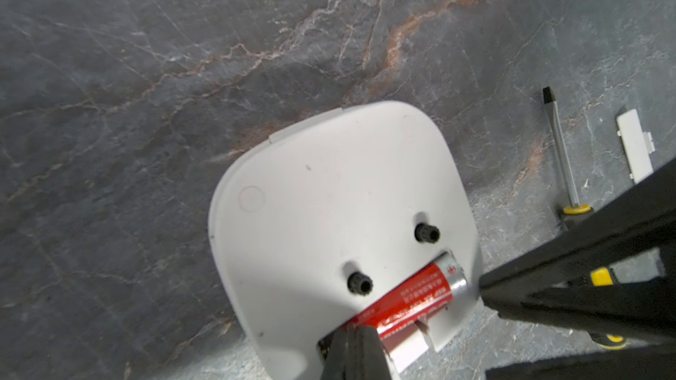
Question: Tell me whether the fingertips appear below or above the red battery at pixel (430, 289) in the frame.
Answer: below

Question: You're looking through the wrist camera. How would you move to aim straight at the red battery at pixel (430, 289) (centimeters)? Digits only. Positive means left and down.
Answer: -2.8, -0.8

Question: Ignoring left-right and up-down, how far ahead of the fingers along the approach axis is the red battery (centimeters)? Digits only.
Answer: 1.5

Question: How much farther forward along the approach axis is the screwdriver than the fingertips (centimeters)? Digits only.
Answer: 9.6

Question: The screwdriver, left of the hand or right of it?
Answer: right

